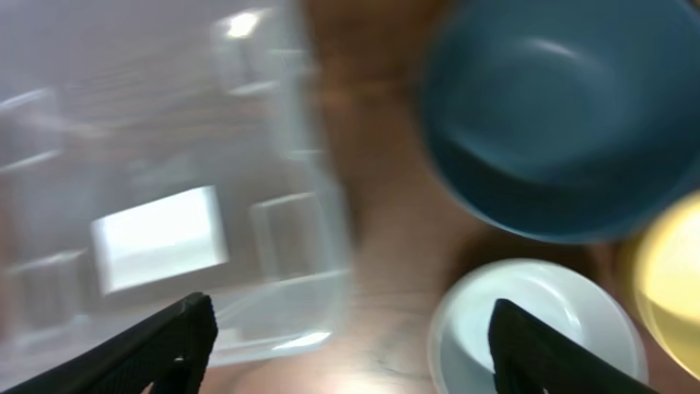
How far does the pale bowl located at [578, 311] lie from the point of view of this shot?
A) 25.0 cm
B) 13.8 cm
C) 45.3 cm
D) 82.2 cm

A

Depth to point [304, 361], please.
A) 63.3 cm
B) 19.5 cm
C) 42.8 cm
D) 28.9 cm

D

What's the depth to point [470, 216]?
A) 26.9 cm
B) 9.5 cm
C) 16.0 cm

A

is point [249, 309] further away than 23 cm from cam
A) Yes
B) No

A

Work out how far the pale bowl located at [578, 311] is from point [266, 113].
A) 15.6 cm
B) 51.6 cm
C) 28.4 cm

C

